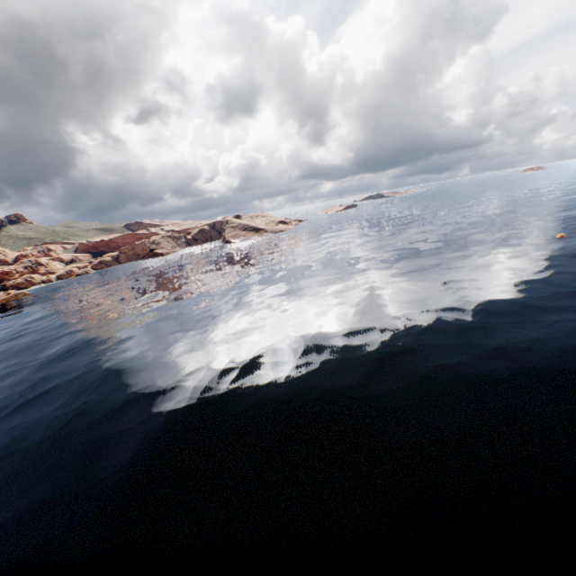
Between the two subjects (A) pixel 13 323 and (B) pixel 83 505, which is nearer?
(B) pixel 83 505

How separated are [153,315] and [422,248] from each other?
4719 centimetres

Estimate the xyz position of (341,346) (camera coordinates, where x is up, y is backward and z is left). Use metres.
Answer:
(-5.08, -24.83, -4.62)

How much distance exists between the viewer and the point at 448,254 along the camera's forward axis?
4616 cm

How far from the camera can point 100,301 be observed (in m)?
59.8

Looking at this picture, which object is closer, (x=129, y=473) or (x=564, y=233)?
(x=129, y=473)

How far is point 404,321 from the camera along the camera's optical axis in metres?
27.0

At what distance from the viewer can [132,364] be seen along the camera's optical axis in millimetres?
29000

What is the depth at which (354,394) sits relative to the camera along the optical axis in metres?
18.8

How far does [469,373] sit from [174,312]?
3766 cm

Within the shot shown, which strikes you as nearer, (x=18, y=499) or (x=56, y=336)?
(x=18, y=499)

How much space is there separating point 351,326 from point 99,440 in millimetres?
21752

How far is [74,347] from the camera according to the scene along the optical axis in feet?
119

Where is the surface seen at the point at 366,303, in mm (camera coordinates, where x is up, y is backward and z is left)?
(-1796, -32844, -8981)

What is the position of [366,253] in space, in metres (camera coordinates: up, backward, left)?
(6.88, -57.22, -15.65)

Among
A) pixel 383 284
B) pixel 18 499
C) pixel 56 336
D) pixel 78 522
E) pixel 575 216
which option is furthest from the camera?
pixel 575 216

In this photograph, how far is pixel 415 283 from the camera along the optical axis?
3603 centimetres

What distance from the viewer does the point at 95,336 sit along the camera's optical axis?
128ft

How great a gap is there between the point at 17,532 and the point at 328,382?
17.9 m

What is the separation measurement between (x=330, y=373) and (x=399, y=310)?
12.1 metres

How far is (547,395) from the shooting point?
15891 millimetres

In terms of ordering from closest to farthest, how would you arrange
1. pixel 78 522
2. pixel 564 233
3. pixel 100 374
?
1. pixel 78 522
2. pixel 100 374
3. pixel 564 233

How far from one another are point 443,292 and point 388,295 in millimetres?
5801
